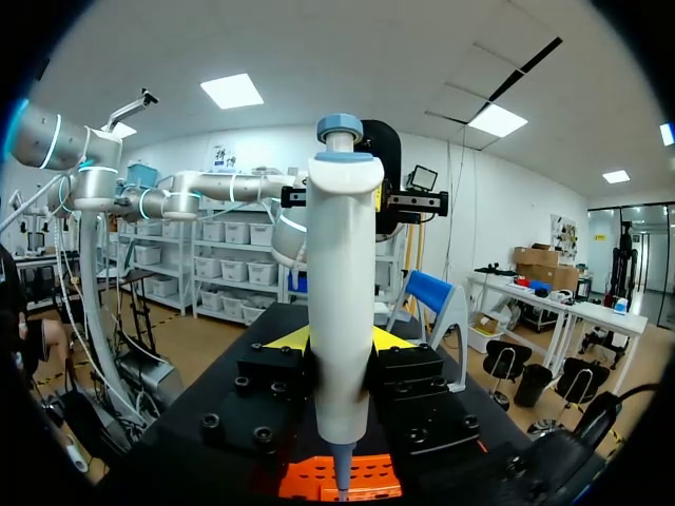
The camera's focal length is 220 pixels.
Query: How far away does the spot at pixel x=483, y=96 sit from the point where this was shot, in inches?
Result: Roughly 59.6 in.
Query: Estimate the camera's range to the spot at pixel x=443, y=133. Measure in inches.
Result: The depth is 99.0 in.
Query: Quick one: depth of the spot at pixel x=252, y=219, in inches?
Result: Depth: 101.8 in.
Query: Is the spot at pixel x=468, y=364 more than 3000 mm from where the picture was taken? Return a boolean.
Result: False
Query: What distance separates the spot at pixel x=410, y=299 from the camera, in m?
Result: The camera is 2.365 m from the spot at pixel x=410, y=299.
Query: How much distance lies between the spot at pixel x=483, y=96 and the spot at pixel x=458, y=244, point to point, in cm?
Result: About 193.9 cm, straight-line.
